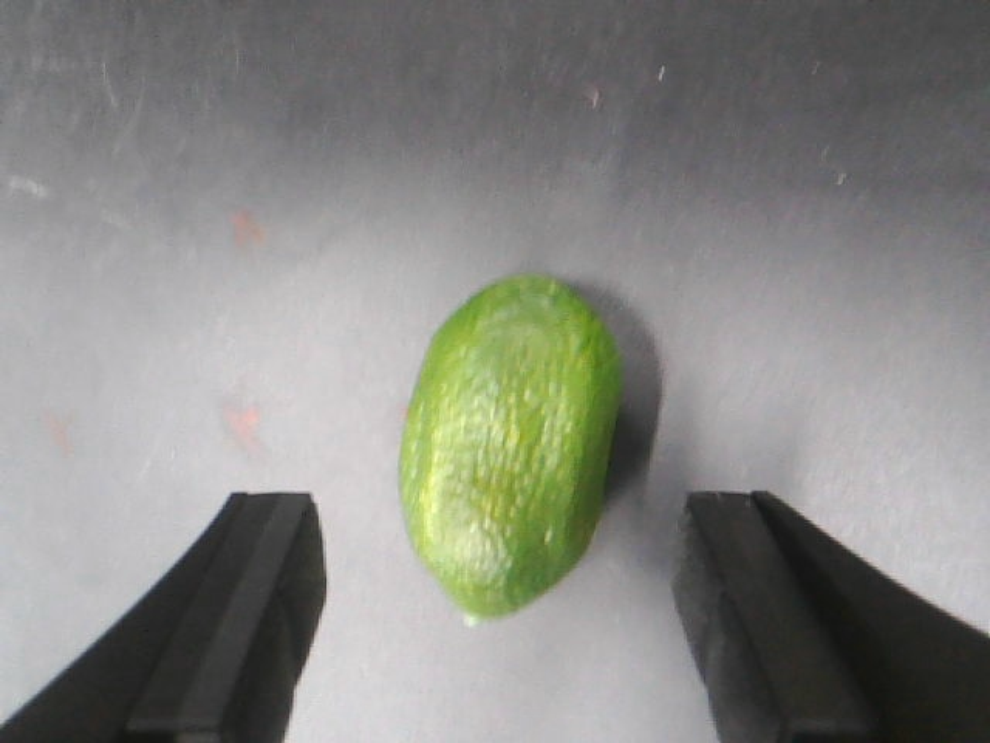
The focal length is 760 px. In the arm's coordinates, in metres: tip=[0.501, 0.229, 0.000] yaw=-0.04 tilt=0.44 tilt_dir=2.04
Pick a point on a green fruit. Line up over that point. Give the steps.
Green fruit: at (514, 409)
Going straight down, the gripper lands at: (540, 483)
Error right in the image ~ -0.006 m
Error up in the image ~ 0.017 m
Image right, in the arm's axes = (cos(yaw), sin(yaw)) = (cos(-0.04), sin(-0.04)) = (0.999, -0.040)
Image up, in the arm's axes = (-sin(yaw), cos(yaw)) = (0.040, 0.999)
Move = error right * image right + error up * image up = -0.006 * (0.999, -0.040) + 0.017 * (0.040, 0.999) = (-0.005, 0.017) m
New position = tip + move = (0.501, 0.229) + (-0.005, 0.017) = (0.496, 0.246) m
Length of the move = sqrt((-0.005)**2 + 0.017**2) = 0.018 m
Lined up to begin with (within 0.02 m)? 0.018 < 0.02, so yes
